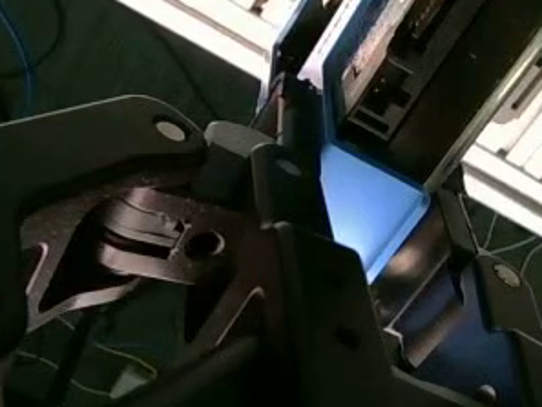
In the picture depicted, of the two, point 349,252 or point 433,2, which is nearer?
point 349,252

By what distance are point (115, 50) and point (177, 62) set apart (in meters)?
0.113

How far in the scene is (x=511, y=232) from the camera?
1.506 metres

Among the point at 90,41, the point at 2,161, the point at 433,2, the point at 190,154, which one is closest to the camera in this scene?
the point at 2,161

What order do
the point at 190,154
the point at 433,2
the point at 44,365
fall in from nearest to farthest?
the point at 190,154
the point at 433,2
the point at 44,365

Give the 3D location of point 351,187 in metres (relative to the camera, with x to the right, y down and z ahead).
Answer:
(0.015, -0.003, 0.137)

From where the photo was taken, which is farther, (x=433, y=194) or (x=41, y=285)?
(x=433, y=194)

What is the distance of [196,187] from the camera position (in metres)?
0.111

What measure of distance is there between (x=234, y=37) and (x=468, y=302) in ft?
1.256

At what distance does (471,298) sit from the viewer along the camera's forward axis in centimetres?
11.6

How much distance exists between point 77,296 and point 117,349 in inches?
62.65

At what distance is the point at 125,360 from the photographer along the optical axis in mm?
1651

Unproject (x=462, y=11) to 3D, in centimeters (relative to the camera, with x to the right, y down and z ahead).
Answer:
(3.6, -3.6, 13.4)

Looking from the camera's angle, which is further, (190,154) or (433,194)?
(433,194)

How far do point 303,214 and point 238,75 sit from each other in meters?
1.247

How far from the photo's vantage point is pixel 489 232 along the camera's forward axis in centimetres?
150.4

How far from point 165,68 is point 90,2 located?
17.0 cm

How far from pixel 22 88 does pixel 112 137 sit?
1342 millimetres

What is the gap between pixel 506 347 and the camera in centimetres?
9.9

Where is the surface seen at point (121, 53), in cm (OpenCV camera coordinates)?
(-26.9, -27.0, 131.5)

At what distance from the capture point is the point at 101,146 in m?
0.099

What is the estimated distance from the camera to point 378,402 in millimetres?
77

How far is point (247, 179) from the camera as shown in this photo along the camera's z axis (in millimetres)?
114
